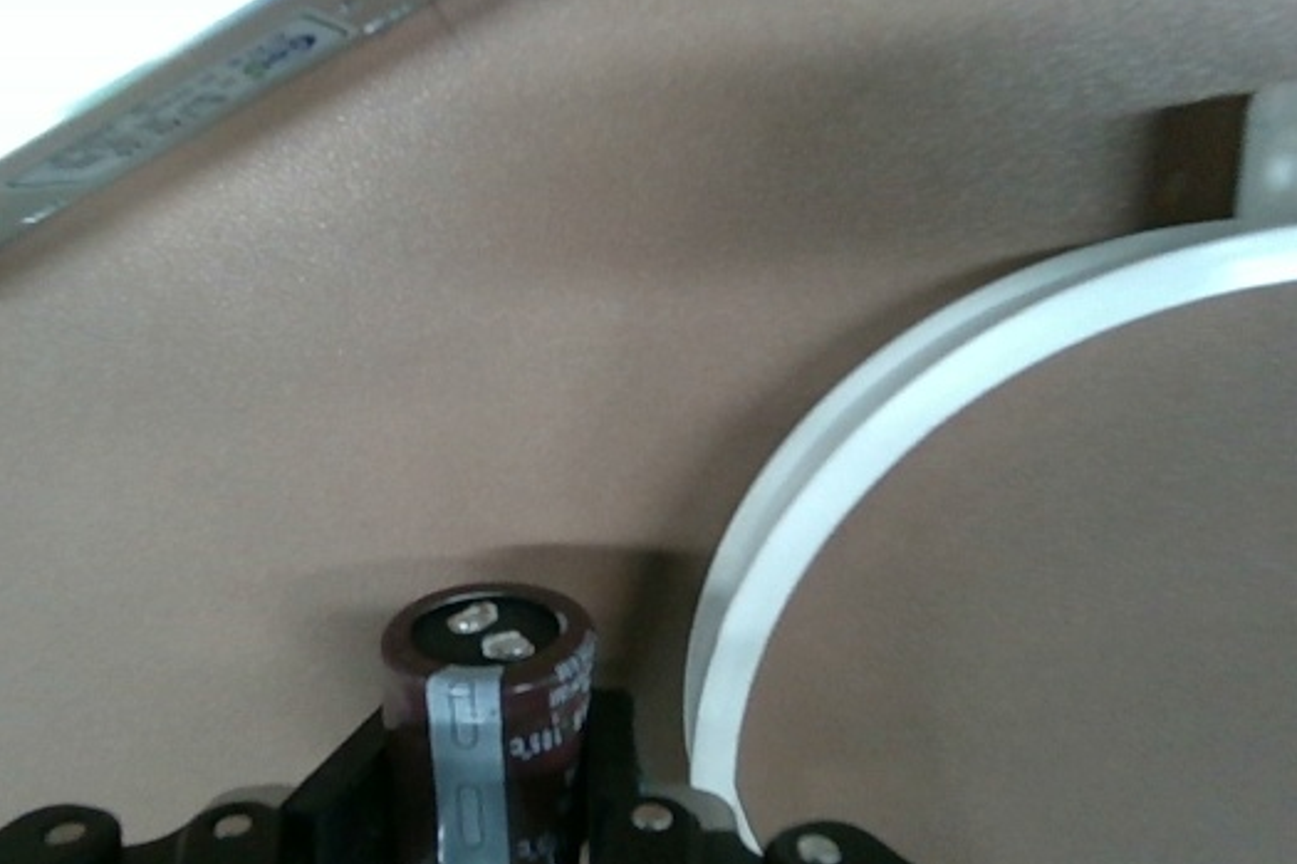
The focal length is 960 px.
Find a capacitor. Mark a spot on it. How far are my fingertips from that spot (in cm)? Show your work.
Where the fingertips would meet: pixel (497, 779), depth: about 16.4 cm
Capacitor: pixel (486, 659), depth: about 12.9 cm
Forward = object depth - fingertip depth = 12.9 - 16.4 = -3.5 cm
Right of the fingertips: about 0.1 cm
Down from the fingertips: about -3.0 cm
Distance = sqrt(forward^2 + right^2 + down^2) = sqrt((-3.5)^2 + 0.1^2 + (-3.0)^2) = 4.6 cm
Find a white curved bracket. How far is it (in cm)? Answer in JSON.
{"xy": [1063, 300], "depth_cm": 12.7}
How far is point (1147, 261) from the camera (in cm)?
12.4
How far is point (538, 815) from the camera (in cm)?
13.0
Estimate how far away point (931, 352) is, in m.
0.141
